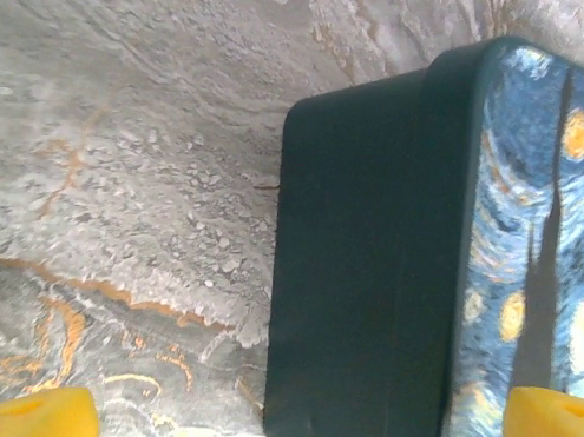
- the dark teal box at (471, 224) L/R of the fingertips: Right.
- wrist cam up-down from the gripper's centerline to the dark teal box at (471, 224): Up 3cm.
